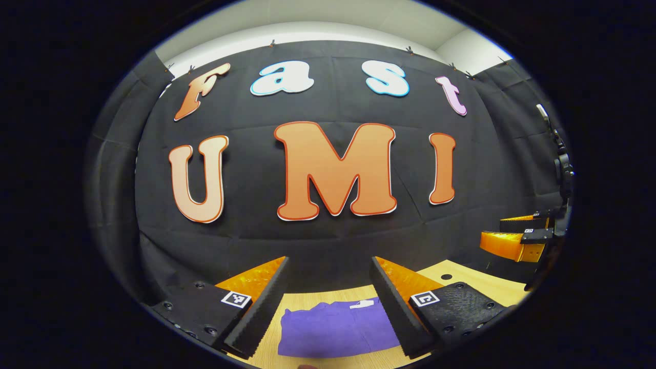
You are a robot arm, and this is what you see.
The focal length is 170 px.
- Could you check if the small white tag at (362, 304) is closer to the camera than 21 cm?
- No
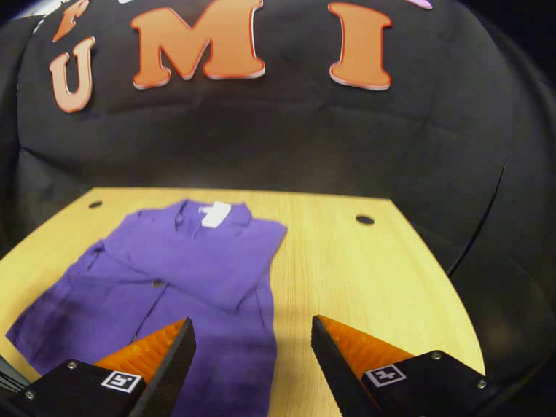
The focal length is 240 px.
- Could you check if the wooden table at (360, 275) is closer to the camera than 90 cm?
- Yes
